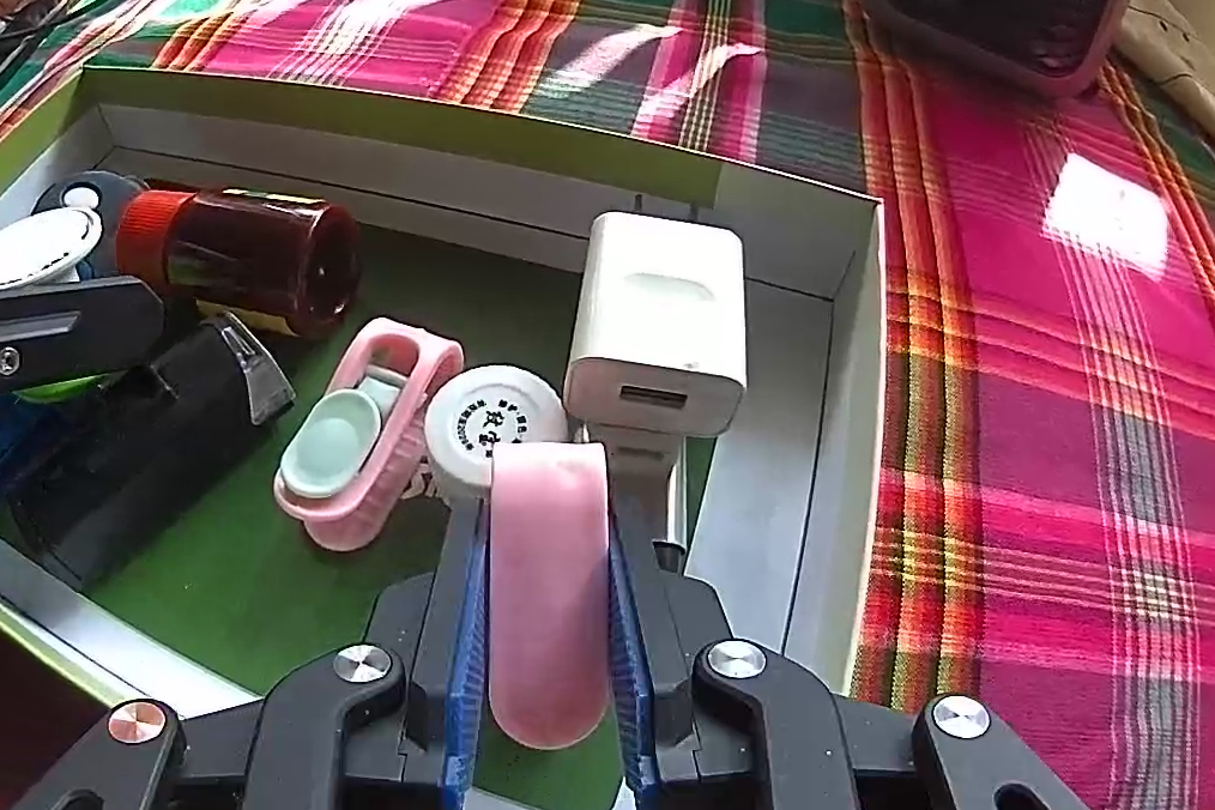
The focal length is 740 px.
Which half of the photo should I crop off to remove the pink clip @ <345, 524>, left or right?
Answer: left
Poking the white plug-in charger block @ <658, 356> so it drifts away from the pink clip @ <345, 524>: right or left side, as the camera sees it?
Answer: left
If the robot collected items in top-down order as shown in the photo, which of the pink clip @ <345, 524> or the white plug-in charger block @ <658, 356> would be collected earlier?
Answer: the white plug-in charger block
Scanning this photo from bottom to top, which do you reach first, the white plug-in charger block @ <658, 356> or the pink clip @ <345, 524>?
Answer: the pink clip
